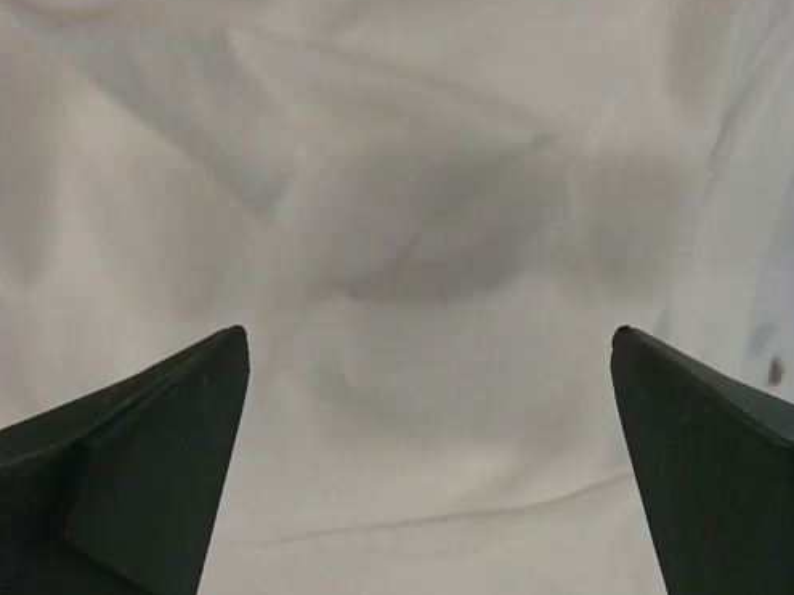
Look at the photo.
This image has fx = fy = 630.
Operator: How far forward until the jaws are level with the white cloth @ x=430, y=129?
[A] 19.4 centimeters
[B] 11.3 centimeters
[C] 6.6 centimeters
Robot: C
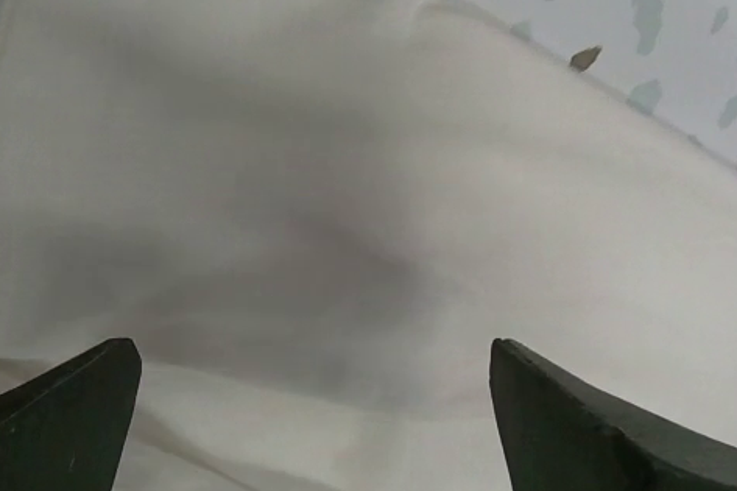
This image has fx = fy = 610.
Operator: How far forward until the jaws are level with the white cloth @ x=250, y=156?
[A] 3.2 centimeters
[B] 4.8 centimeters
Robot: B
